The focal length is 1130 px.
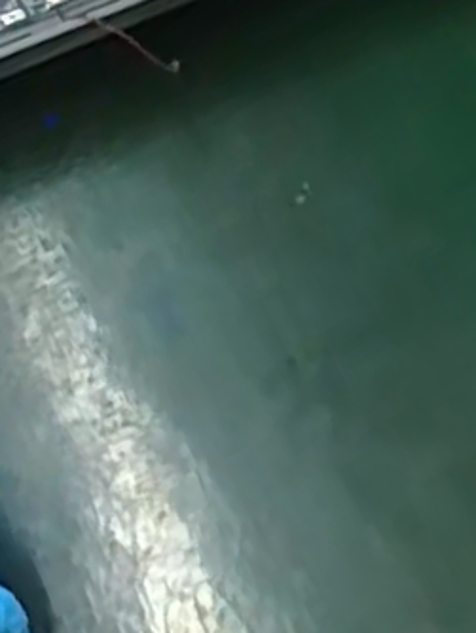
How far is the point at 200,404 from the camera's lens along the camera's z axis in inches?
9.86

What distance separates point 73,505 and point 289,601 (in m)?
0.048

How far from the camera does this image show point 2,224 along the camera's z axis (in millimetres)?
280

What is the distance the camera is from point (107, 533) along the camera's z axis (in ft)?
0.774

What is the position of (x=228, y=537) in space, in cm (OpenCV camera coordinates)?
(-0.2, 4.4, 23.5)

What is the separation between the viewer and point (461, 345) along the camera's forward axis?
0.256 m

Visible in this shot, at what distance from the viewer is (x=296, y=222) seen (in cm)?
27.3

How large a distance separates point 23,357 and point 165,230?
4.6 cm

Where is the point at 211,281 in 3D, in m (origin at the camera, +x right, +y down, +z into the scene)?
(-0.006, -0.008, 0.265)

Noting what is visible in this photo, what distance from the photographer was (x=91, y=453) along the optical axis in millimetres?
245

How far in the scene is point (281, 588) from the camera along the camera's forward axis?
22.9cm

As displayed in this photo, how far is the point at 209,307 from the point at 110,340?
24 millimetres

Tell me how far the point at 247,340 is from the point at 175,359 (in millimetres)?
17

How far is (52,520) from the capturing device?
237mm

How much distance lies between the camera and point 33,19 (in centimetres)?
28.5

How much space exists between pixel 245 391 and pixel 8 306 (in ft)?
0.203

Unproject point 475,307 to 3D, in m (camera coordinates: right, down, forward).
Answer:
(0.053, -0.002, 0.261)

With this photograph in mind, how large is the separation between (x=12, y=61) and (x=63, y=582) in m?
0.127
